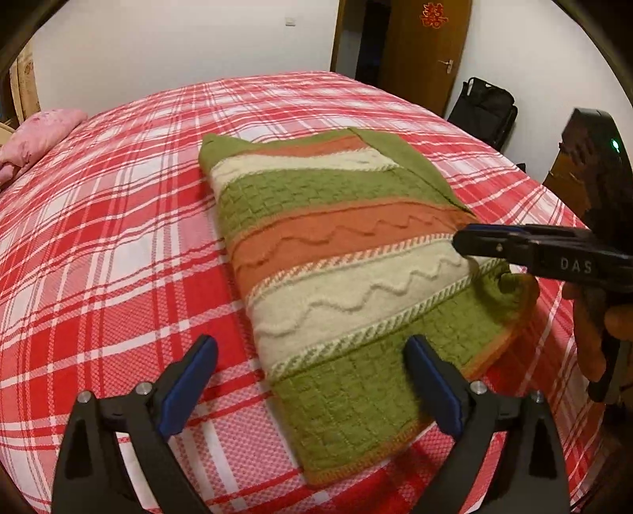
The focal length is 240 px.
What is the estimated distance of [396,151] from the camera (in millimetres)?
224

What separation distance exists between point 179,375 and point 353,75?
4.483 metres

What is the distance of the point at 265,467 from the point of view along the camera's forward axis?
87 millimetres

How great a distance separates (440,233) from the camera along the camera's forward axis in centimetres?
15.5

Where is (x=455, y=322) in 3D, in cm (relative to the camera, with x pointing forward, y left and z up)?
(12.1, -8.6, -3.1)

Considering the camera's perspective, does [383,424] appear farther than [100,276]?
No

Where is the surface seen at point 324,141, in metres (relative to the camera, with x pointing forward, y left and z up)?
(0.227, -0.016, 0.134)

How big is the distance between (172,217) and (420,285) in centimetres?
21.0

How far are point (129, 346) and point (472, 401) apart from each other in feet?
0.596

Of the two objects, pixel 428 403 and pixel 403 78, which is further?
pixel 403 78

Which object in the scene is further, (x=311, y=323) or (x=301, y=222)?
(x=301, y=222)

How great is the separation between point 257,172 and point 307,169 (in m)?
0.039

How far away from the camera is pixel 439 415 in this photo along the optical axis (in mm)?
68

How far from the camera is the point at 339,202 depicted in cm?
15.1

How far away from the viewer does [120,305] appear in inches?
5.35

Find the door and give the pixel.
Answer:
[423,51]

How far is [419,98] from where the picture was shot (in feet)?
5.873

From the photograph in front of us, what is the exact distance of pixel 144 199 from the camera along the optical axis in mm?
212

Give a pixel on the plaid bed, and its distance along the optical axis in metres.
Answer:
[119, 237], 0.175 metres
